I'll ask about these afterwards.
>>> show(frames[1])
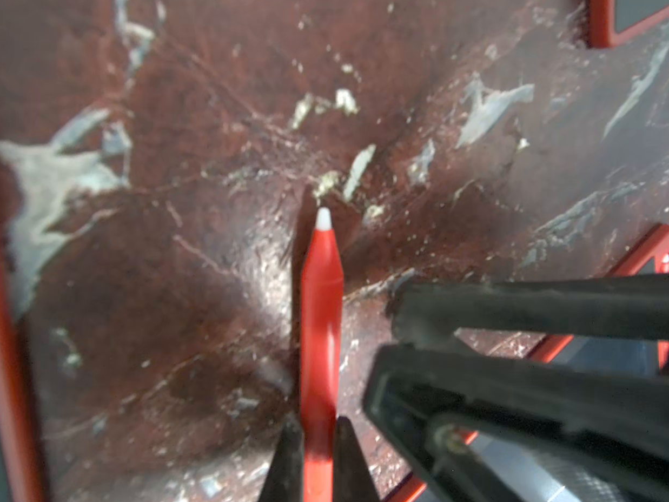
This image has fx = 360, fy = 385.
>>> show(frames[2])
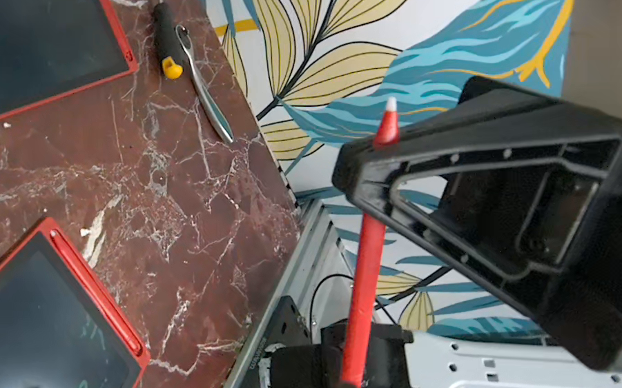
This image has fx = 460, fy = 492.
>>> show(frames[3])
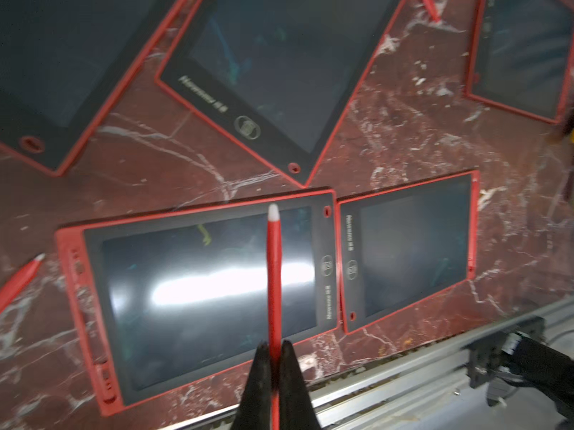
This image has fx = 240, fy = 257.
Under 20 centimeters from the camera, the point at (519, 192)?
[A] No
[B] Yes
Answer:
A
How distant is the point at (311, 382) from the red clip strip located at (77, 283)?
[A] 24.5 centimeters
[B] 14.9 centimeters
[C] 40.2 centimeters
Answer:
A
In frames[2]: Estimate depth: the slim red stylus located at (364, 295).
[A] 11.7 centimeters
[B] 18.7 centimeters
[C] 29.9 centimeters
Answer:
B
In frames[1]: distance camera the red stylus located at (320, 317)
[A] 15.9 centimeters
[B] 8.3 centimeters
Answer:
B
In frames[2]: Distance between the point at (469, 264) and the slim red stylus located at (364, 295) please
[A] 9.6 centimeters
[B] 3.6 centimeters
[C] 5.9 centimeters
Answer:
B
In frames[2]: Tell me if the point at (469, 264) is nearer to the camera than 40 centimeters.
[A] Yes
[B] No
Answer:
A
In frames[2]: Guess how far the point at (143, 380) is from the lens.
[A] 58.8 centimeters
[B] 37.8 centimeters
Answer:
B
